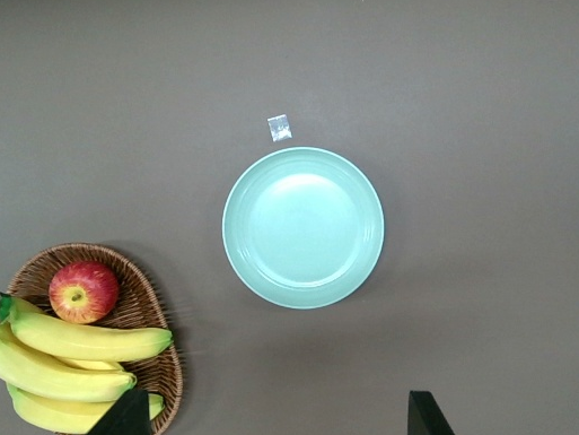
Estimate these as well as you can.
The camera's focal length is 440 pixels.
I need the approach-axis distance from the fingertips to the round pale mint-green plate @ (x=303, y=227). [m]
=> 0.39 m or so.
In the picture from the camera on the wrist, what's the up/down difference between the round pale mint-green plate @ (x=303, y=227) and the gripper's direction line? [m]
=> The round pale mint-green plate @ (x=303, y=227) is 0.04 m up.
